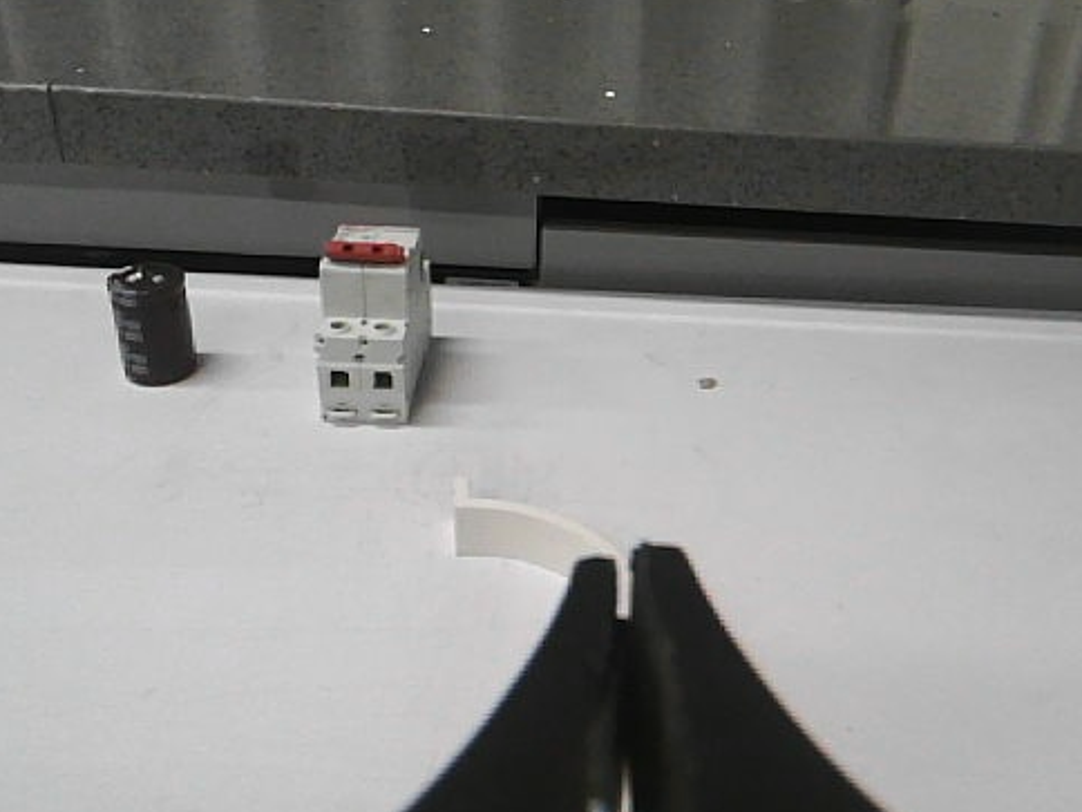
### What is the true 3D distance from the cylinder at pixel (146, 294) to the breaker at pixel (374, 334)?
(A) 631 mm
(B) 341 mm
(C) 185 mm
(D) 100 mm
D

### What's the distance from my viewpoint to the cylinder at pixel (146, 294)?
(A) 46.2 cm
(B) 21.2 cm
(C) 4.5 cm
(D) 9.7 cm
A

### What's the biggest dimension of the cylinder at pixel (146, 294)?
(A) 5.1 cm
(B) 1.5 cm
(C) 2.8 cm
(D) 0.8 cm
A

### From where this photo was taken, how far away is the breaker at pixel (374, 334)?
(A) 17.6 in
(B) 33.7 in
A

